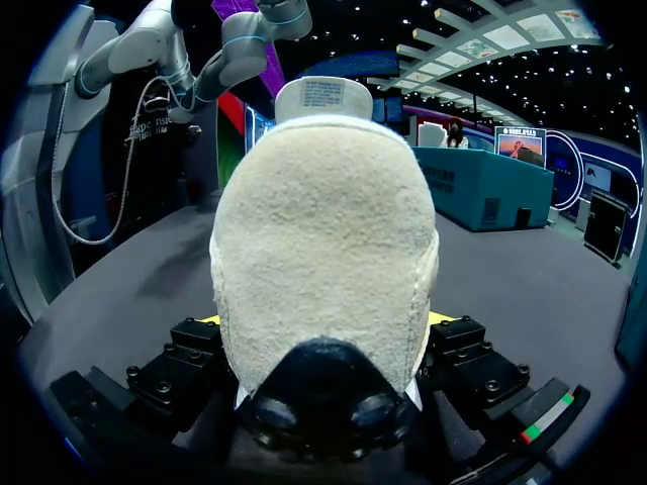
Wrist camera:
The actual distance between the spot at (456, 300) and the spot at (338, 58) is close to 782.4 cm.
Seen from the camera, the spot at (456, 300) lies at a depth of 15.7 cm.
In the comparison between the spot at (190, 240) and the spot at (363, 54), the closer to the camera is the spot at (190, 240).
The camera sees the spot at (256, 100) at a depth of 559.0 cm.
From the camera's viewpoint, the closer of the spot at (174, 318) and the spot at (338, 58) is the spot at (174, 318).
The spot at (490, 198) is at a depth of 28.5 cm.
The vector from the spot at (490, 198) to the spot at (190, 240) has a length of 49.0 cm.
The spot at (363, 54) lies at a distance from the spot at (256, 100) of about 385.4 cm.
